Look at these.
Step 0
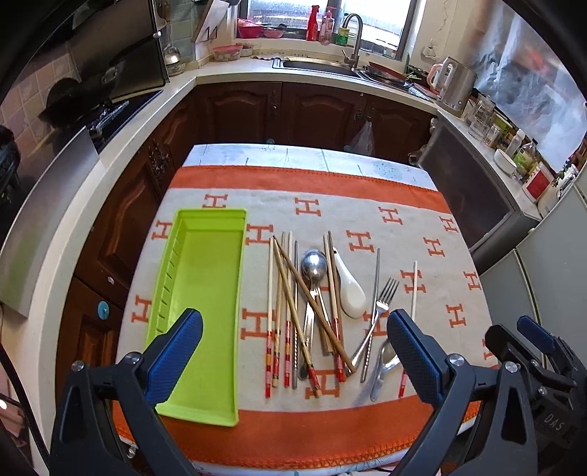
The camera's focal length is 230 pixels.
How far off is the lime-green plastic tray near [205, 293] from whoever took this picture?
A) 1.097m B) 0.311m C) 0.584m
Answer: B
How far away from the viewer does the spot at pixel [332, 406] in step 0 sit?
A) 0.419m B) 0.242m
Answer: B
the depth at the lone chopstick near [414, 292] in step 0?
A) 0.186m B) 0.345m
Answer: B
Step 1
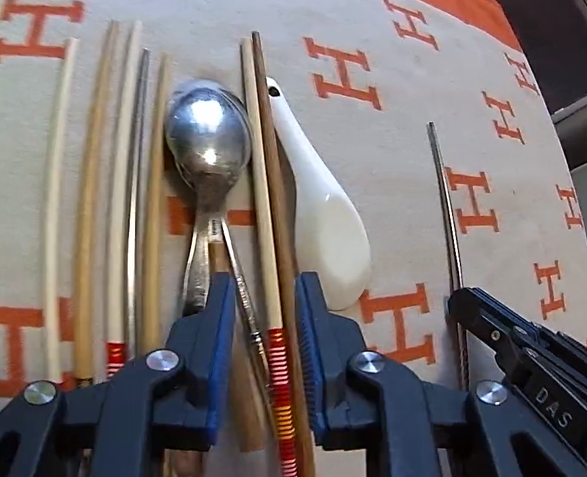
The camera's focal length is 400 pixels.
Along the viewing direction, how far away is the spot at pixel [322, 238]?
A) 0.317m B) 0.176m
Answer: B
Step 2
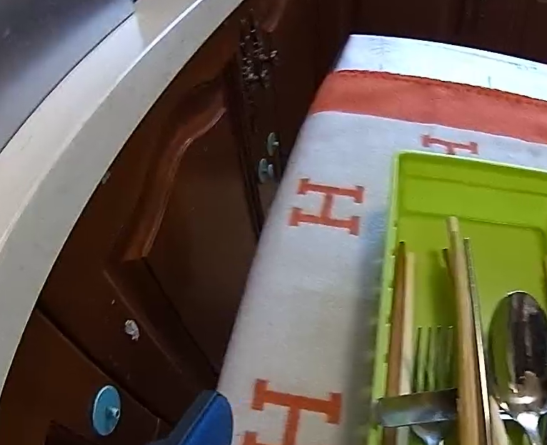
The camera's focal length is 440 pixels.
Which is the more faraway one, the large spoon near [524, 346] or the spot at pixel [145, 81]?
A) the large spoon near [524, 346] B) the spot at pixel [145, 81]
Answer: B
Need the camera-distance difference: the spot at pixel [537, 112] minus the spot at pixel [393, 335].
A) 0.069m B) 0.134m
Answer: B
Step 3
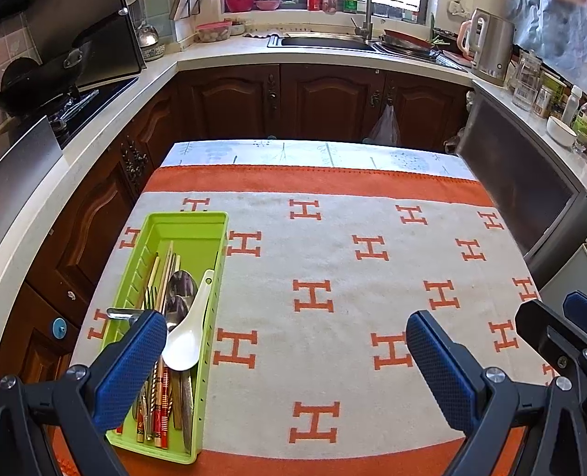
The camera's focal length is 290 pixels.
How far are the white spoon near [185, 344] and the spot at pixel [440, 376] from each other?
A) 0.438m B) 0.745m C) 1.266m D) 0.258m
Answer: D
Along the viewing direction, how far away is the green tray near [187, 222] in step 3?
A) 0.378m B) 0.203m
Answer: A
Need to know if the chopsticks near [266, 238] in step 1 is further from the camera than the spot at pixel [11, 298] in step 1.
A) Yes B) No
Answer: A
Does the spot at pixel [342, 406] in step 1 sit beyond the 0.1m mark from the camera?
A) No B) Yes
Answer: A
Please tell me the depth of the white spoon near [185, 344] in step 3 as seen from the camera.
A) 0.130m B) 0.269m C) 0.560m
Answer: B
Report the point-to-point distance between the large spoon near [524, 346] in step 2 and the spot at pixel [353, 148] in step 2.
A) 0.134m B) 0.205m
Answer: B
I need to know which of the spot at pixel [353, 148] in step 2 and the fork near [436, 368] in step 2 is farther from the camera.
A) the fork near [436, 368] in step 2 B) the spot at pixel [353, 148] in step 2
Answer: B
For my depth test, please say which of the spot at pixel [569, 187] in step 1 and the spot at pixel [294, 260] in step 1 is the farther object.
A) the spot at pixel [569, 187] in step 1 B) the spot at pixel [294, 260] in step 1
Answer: A
